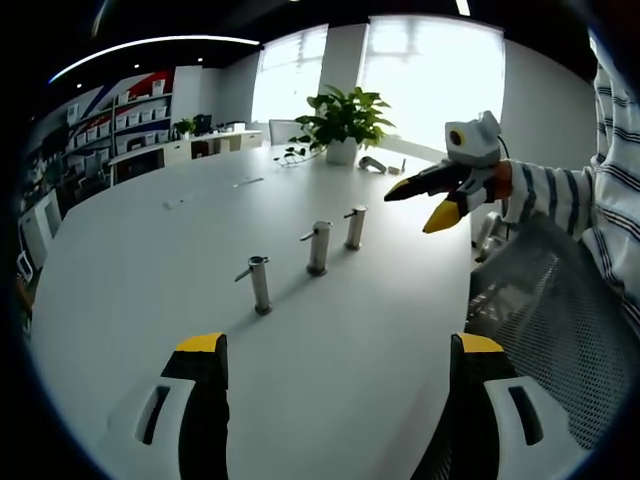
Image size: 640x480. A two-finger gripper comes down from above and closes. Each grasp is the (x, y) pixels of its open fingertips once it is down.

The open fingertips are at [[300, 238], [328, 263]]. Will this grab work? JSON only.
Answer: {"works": true}

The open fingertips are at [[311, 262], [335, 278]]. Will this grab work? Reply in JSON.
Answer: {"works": false, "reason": "misses"}

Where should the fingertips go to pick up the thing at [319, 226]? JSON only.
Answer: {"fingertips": [[308, 243], [331, 252]]}

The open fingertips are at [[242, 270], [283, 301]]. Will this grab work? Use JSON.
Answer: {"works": true}

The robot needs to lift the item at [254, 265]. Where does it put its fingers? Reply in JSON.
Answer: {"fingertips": [[244, 282], [271, 294]]}

